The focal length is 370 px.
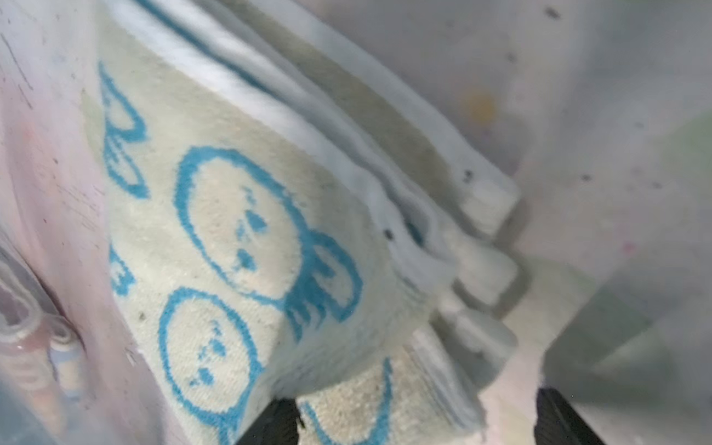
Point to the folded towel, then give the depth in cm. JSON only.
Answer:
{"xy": [246, 254], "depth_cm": 11.2}

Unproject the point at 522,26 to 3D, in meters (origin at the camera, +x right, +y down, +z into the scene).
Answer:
(0.033, -0.036, 0.067)

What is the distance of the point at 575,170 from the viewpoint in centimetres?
7.1

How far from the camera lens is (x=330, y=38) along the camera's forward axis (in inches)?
3.63

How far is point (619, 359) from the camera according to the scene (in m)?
0.081

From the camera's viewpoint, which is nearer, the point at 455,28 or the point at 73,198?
the point at 455,28

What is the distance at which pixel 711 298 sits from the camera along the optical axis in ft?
0.212

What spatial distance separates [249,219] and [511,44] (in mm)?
76

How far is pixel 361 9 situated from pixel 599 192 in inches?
2.62

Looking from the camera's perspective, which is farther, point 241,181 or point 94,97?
point 94,97

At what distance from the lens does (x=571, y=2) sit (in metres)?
0.061

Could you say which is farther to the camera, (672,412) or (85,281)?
(85,281)

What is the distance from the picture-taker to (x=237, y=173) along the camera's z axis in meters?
0.099

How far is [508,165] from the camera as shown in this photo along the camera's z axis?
0.079 metres

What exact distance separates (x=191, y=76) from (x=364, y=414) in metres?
0.091

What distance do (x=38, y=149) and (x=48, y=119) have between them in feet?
0.120

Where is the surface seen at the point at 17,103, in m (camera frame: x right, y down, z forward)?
(-0.193, -0.066, 0.241)

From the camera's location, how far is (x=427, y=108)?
81 mm
